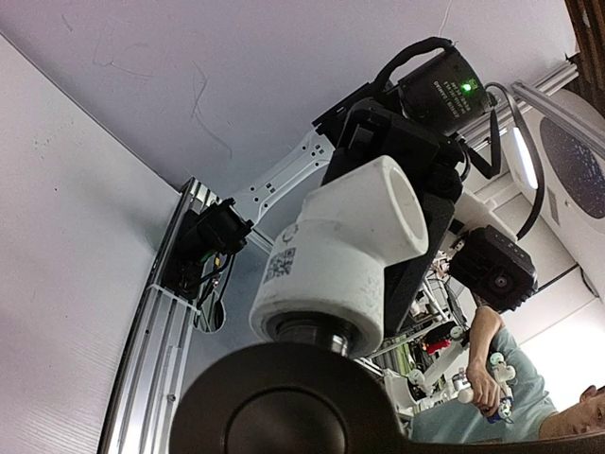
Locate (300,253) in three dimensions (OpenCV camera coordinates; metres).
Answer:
(0.002, 0.009, 0.086)

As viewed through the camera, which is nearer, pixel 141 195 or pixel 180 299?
pixel 180 299

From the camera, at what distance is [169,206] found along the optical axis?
0.631m

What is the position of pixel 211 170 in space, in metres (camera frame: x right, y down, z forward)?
(-0.184, -0.112, 0.690)

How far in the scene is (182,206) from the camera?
0.647 m

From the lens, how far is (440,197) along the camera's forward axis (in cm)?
14.9

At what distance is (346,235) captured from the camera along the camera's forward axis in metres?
0.092

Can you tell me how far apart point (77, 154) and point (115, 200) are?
0.113 meters

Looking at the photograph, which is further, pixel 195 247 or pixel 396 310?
pixel 195 247

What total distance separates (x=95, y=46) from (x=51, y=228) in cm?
36.9

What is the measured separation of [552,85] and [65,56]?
3.401ft

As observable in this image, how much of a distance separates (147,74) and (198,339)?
50.1 cm

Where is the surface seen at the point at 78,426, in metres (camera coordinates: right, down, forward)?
(-0.261, 0.247, 0.273)

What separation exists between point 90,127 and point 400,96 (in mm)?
596

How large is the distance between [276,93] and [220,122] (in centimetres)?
12.9

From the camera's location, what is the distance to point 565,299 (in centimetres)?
328.8

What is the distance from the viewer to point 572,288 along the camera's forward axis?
3.287 meters

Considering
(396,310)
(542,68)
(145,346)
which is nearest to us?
(396,310)

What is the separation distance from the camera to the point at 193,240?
0.545 metres

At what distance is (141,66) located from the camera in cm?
52.6

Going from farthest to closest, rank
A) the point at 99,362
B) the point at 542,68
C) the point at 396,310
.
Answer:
1. the point at 542,68
2. the point at 99,362
3. the point at 396,310

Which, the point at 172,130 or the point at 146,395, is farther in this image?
the point at 172,130

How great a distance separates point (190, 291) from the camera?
532mm
